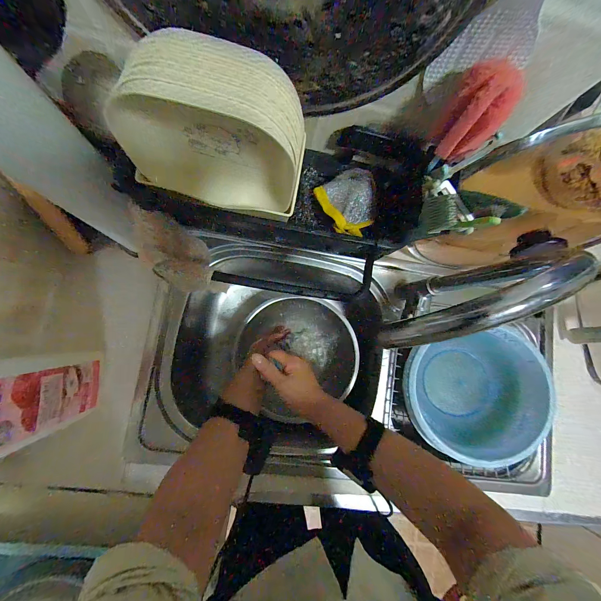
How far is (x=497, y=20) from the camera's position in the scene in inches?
6.92

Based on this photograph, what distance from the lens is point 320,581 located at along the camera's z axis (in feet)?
1.154

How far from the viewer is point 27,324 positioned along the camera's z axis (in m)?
0.392

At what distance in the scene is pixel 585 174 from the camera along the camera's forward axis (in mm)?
372

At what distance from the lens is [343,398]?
56.8cm

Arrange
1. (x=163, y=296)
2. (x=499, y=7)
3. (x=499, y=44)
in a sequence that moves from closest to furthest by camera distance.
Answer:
1. (x=499, y=7)
2. (x=499, y=44)
3. (x=163, y=296)

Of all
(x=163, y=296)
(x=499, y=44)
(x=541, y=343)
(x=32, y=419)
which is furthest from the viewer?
(x=541, y=343)

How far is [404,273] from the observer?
1.697ft

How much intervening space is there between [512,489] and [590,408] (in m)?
0.240

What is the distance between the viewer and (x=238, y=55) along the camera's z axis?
0.614 ft

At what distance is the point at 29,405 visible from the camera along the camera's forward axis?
0.291m

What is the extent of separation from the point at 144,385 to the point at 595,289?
2.983ft

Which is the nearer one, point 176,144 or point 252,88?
point 252,88

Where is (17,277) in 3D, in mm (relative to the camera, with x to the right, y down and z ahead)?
(-392, -31, 372)

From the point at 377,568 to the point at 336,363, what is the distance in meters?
0.328

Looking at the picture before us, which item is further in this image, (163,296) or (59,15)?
(163,296)

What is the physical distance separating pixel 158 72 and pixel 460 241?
1.858ft

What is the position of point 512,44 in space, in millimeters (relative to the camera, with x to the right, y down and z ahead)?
(149, -180, 189)

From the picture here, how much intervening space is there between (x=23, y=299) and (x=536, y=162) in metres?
0.754

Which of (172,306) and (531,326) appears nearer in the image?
(172,306)

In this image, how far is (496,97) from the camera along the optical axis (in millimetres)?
197

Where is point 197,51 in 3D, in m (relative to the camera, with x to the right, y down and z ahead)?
(-0.069, -0.167, 0.181)

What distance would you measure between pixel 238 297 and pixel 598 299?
0.782 m
